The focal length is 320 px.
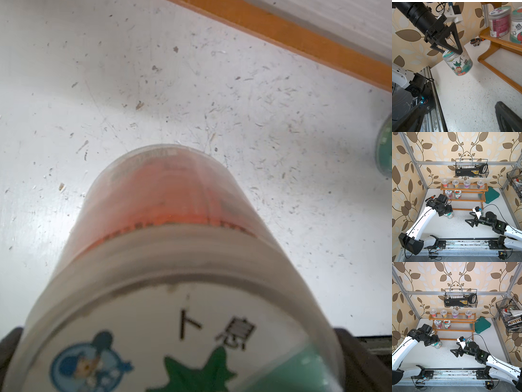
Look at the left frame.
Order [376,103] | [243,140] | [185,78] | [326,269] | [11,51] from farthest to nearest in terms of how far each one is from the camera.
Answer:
1. [326,269]
2. [376,103]
3. [243,140]
4. [185,78]
5. [11,51]

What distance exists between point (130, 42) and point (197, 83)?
0.07 meters

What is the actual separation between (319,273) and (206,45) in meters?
0.29

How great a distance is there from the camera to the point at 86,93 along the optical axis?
0.831 ft

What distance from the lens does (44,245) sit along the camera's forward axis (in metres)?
0.28

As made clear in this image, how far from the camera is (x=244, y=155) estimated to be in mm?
323

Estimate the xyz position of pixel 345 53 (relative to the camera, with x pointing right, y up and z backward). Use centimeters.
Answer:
(14.5, 13.1, -30.9)

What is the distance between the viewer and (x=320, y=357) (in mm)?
76

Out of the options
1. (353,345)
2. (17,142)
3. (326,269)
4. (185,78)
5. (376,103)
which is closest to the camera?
(353,345)

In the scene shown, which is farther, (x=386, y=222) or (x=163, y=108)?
(x=386, y=222)

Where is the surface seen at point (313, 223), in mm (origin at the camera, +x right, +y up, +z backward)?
(135, -28, -382)

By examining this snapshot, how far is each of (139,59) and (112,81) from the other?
0.094ft

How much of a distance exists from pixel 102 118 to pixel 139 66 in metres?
0.05

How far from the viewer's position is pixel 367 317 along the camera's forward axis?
1.530 feet

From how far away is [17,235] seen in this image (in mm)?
271

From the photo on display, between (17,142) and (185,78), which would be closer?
(17,142)

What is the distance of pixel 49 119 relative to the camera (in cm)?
25.0

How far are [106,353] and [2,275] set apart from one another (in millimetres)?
261

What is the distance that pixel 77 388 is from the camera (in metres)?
0.07

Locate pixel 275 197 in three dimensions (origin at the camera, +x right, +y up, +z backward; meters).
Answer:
(0.084, 0.000, -0.352)

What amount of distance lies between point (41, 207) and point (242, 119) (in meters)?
0.20

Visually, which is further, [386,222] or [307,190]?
[386,222]

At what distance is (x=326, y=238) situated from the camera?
0.40 m
